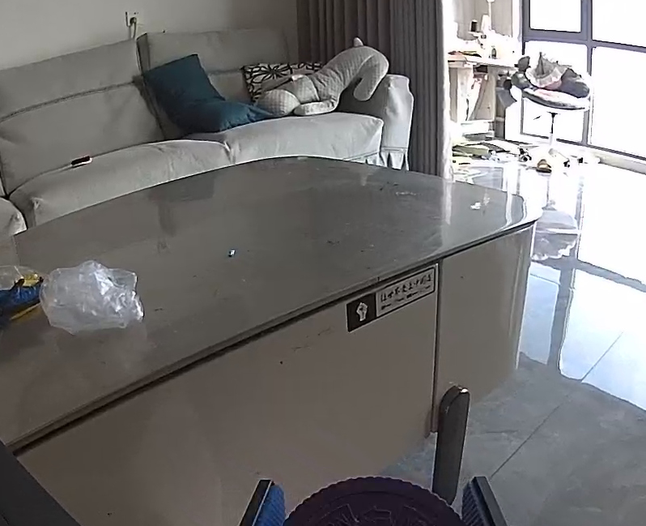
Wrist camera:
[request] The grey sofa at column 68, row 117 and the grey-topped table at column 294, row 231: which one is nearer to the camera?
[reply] grey-topped table
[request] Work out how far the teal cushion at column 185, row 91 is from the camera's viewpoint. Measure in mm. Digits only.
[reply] 2052
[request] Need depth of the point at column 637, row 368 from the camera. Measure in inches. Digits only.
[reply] 38.1
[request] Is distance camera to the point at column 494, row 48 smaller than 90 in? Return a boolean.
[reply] false
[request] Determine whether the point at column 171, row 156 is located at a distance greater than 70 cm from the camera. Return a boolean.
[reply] true
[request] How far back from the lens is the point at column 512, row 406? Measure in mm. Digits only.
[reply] 876
